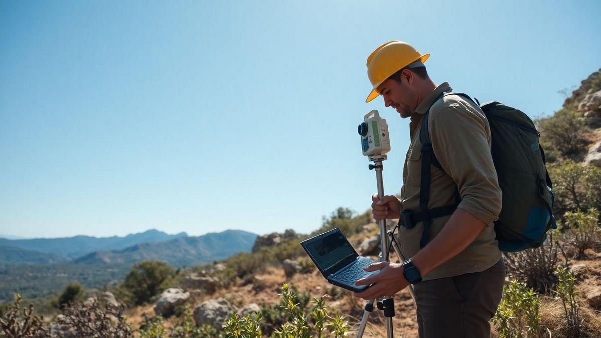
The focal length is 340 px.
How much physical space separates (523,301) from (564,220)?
4.75 meters

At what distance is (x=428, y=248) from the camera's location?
1250 millimetres

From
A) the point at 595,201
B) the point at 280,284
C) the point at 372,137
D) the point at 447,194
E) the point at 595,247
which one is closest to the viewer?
the point at 447,194

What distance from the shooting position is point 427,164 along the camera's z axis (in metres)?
1.45

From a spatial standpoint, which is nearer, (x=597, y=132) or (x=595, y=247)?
(x=595, y=247)

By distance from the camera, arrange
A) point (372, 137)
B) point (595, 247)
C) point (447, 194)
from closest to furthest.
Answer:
point (447, 194) → point (372, 137) → point (595, 247)

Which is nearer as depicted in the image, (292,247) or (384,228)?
(384,228)

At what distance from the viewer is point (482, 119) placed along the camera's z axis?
1.35m

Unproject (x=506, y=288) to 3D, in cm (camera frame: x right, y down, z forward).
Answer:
(165, 96, 270)

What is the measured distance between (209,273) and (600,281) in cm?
1307

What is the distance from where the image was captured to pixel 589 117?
11.7m

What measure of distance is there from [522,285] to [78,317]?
5264mm

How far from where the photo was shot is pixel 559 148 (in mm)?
10273

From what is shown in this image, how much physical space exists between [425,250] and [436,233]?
0.22 meters

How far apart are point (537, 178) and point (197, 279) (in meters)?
11.7

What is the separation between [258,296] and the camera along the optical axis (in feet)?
29.0

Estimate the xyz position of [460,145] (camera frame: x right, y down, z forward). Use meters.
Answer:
(0.61, -0.09, 1.28)

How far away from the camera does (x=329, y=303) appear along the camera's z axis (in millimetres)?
6484

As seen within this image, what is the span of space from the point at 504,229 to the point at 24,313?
19.7ft

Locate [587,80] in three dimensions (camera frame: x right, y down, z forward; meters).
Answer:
(14.82, -4.55, 17.33)

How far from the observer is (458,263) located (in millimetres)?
1408

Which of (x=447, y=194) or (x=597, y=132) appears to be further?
(x=597, y=132)

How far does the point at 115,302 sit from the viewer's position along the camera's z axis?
11.2 m
